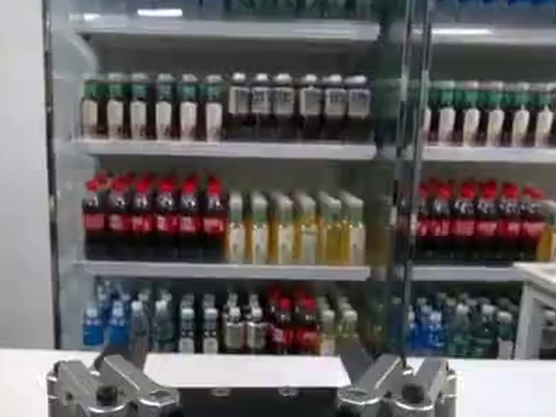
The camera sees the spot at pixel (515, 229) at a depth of 1.506 meters.
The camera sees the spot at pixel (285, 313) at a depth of 1.418 meters.
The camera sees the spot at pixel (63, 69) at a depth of 1.245 meters.
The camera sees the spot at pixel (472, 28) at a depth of 1.492 meters.
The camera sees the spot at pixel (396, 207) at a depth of 1.331 meters.
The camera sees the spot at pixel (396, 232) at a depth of 1.340 meters.
